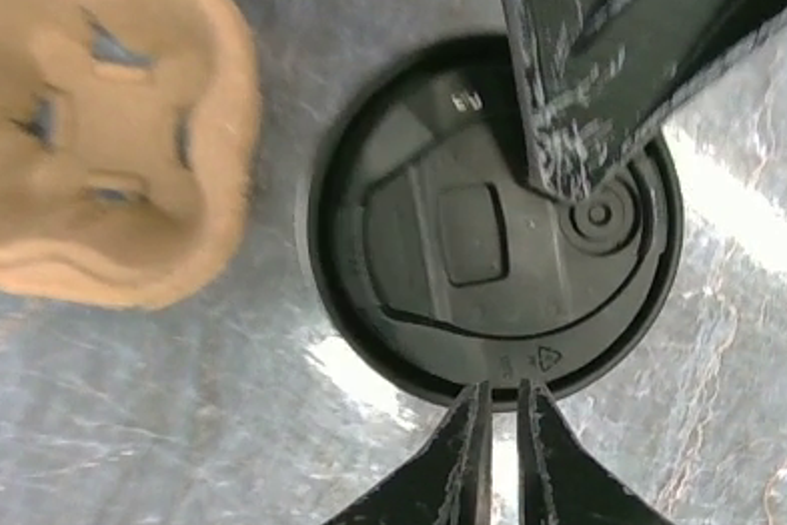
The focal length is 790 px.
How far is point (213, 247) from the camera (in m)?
0.23
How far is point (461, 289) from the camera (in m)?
0.17
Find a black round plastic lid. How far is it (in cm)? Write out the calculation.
Position in the image: (463, 277)
Edge pixels: (340, 137), (640, 338)
Apparent size = sqrt((640 - 340)**2 + (338 - 137)**2) = 361 px
True size ~ 8.0 cm
Distance = focal length * true size / apparent size = 790 * 8.0 / 361 = 17.5 cm
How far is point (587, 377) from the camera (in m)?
0.18
